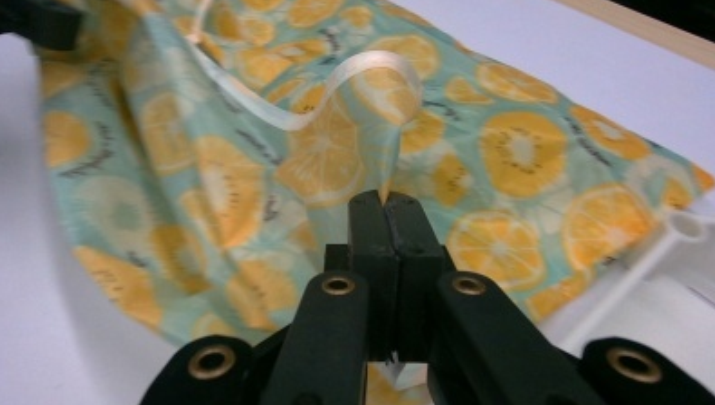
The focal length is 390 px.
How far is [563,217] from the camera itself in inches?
8.09

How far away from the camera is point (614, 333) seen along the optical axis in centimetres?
18.7

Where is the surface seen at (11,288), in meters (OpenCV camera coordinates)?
(-0.171, 0.042, 0.188)

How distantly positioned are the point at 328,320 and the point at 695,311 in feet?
0.709

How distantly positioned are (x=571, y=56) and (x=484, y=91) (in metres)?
0.151

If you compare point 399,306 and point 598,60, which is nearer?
point 399,306

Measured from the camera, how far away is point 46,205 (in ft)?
0.702

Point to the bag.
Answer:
(326, 154)

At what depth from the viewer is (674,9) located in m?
1.439

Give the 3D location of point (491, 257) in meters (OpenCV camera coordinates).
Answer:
(0.065, 0.027, 0.192)

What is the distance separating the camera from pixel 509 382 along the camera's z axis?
1.97 inches

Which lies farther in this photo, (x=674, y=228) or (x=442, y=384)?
(x=674, y=228)

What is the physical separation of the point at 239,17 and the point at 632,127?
1.007 ft

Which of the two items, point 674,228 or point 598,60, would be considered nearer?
point 674,228

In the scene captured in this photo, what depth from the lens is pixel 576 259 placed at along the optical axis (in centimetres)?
19.9

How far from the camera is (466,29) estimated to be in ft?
1.131

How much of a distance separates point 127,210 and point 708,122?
1.223ft

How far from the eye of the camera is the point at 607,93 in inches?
11.66
